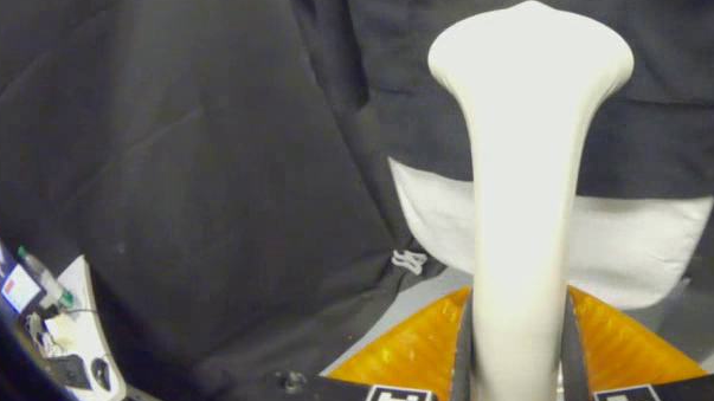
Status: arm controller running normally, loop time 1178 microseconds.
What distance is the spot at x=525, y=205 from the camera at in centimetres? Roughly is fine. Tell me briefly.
Close to 12 centimetres.
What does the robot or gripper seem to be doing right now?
It seems to be holding a long white object with a flared end between its fingers.
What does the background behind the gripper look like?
It is mostly dark, wrinkled fabric, with a pale section on the right.
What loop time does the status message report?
1178 microseconds
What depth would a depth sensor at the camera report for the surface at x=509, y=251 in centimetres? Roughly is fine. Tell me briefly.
That's 12 centimetres.
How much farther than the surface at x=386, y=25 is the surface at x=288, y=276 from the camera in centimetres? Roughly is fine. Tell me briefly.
Something like 87 centimetres.
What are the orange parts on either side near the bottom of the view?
The gripper's fingers
